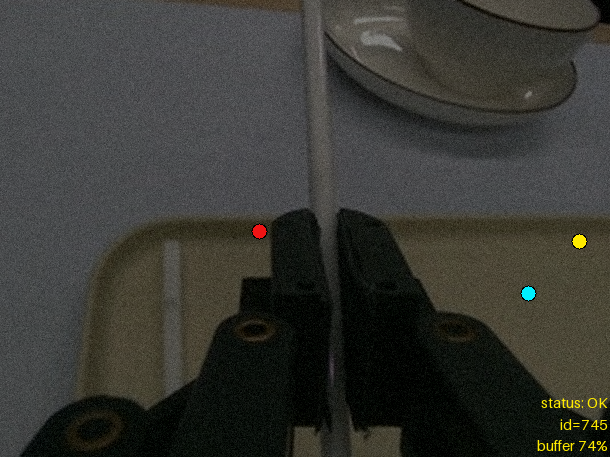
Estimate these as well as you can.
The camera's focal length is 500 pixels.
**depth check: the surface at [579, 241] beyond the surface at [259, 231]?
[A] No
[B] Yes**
[B] Yes

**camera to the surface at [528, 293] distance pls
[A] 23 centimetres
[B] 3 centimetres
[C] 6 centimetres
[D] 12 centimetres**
[A] 23 centimetres

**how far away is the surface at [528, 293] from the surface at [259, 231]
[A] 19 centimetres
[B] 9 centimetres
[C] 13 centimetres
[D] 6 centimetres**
[C] 13 centimetres

